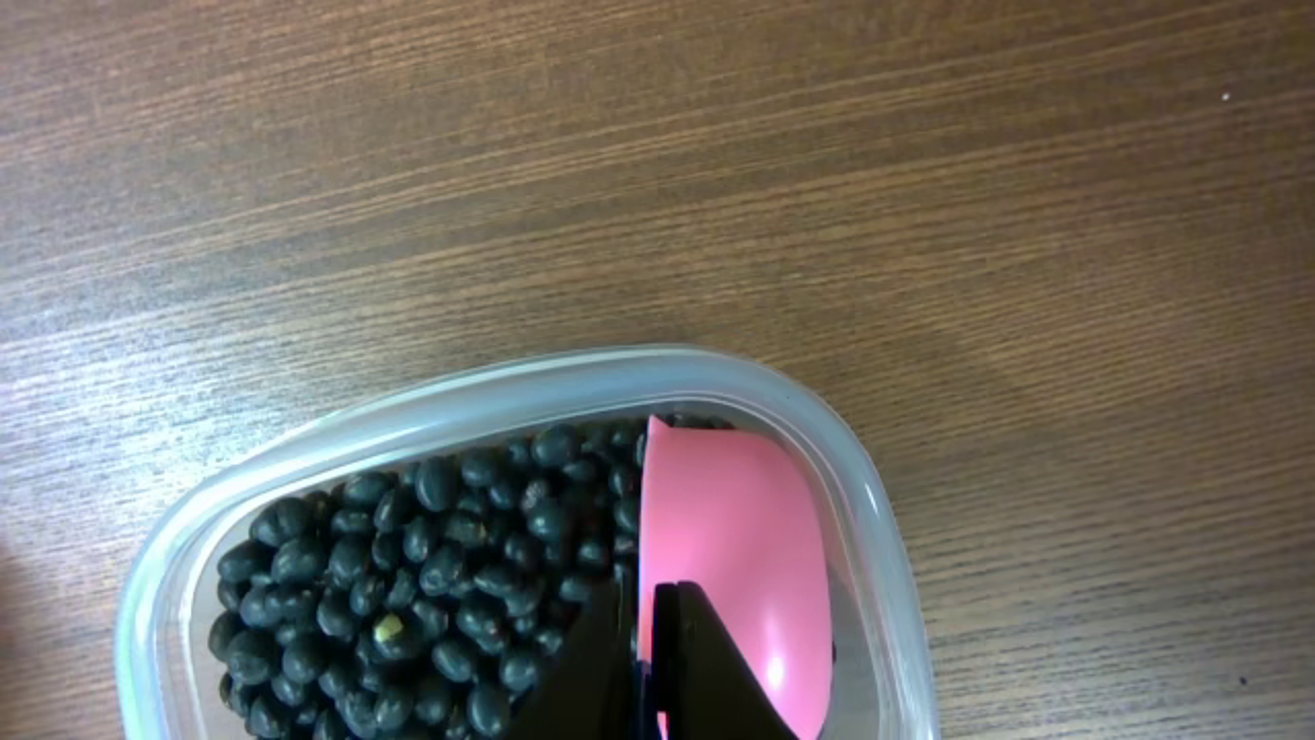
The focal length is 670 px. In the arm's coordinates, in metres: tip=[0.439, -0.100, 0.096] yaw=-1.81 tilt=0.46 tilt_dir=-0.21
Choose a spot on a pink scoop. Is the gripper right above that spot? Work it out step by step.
Pink scoop: pixel (728, 521)
Where the gripper would land: (653, 554)
Error right in the picture ≈ 0.014 m
Error up in the picture ≈ 0.005 m
Picture right, in the arm's axes = (cos(yaw), sin(yaw)) = (cos(-1.81), sin(-1.81)) = (-0.237, -0.972)
Picture up, in the arm's axes = (-sin(yaw), cos(yaw)) = (0.972, -0.237)
Move = error right * picture right + error up * picture up = 0.014 * (-0.237, -0.972) + 0.005 * (0.972, -0.237) = (0.002, -0.015) m
New position = tip + move = (0.439, -0.100) + (0.002, -0.015) = (0.441, -0.115) m
Length of the move = sqrt(0.002^2 + (-0.015)^2) = 0.015 m
Lined up (within 0.02 m)? 0.015 < 0.02, so yes
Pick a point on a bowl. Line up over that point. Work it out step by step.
Bowl: pixel (490, 401)
Where the gripper would land: (653, 554)
Error right in the picture ≈ -0.033 m
Error up in the picture ≈ 0.029 m
Picture right, in the arm's axes = (cos(yaw), sin(yaw)) = (cos(-1.81), sin(-1.81)) = (-0.237, -0.972)
Picture up, in the arm's axes = (-sin(yaw), cos(yaw)) = (0.972, -0.237)
Move = error right * picture right + error up * picture up = -0.033 * (-0.237, -0.972) + 0.029 * (0.972, -0.237) = (0.036, 0.025) m
New position = tip + move = (0.439, -0.100) + (0.036, 0.025) = (0.475, -0.075) m
Length of the move = sqrt(0.036^2 + 0.025^2) = 0.044 m
Lined up before moving (within 0.02 m)? 0.044 >= 0.02, so no
